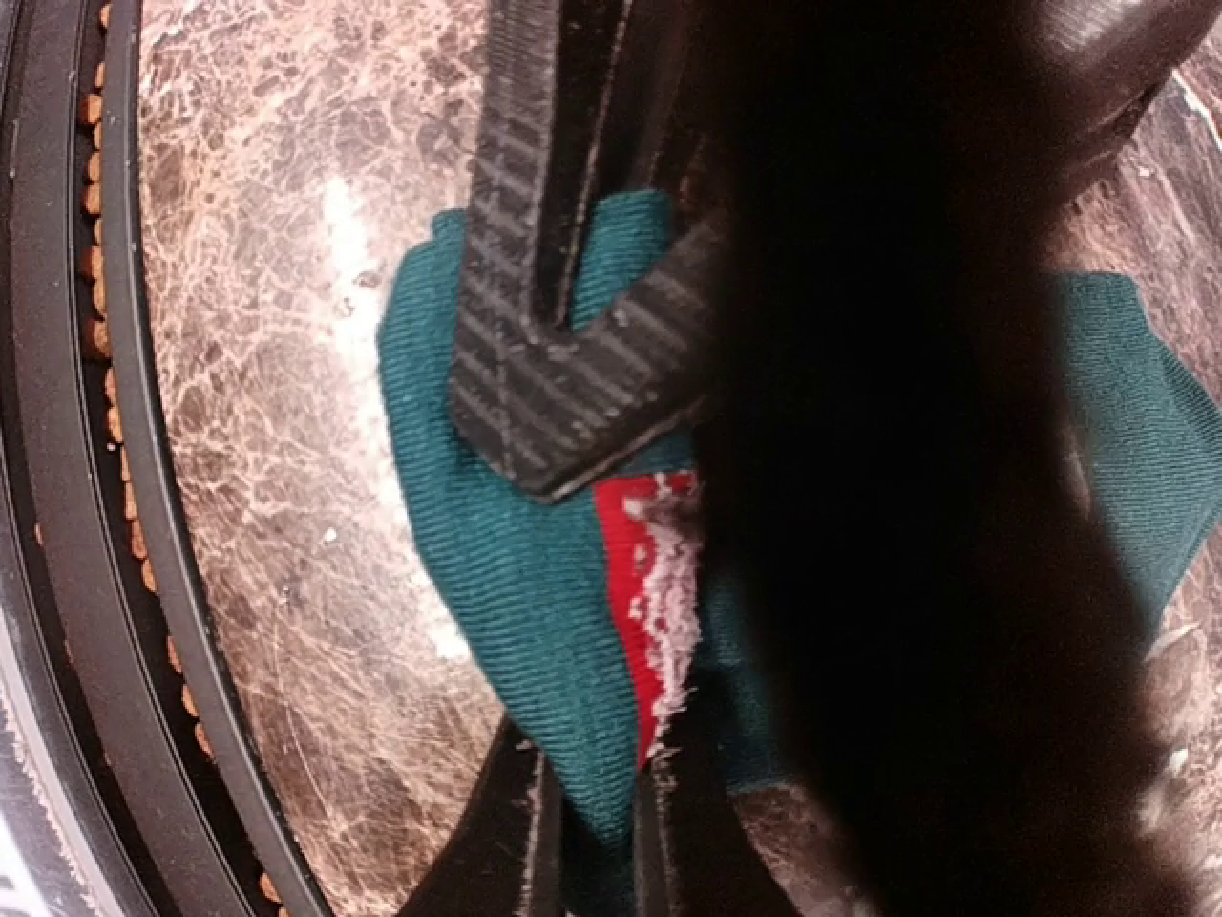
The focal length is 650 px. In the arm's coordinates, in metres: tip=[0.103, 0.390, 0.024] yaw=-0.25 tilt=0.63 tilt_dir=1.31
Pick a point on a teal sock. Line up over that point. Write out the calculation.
Teal sock: pixel (499, 554)
Going straight down, the gripper lands at: (600, 693)
Offset right in the picture ≈ -0.009 m
Offset up in the picture ≈ 0.020 m
Picture right, in the arm's axes = (cos(yaw), sin(yaw)) = (cos(-0.25), sin(-0.25)) = (0.969, -0.247)
Picture up, in the arm's axes = (-sin(yaw), cos(yaw)) = (0.247, 0.969)
Move = offset right * picture right + offset up * picture up = -0.009 * (0.969, -0.247) + 0.020 * (0.247, 0.969) = (-0.004, 0.022) m
Target = tip + move = (0.103, 0.390) + (-0.004, 0.022) = (0.099, 0.412) m
Length of the move = sqrt((-0.004)^2 + 0.022^2) = 0.022 m
Lined up to begin with (within 0.02 m)? 0.022 >= 0.02, so no
